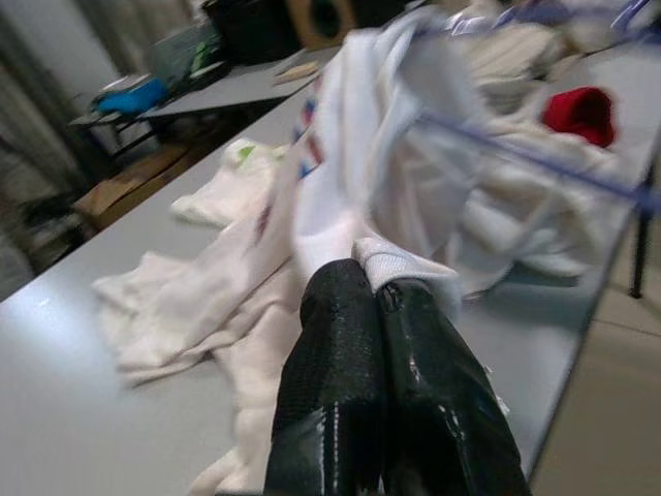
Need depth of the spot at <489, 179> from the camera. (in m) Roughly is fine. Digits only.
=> 0.30
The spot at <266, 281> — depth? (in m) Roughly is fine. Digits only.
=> 0.37
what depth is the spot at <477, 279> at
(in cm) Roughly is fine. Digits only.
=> 31
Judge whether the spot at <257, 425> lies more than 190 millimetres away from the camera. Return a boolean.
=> true
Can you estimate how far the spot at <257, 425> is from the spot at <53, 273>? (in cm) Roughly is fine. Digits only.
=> 56
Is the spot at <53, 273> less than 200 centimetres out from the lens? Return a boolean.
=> true
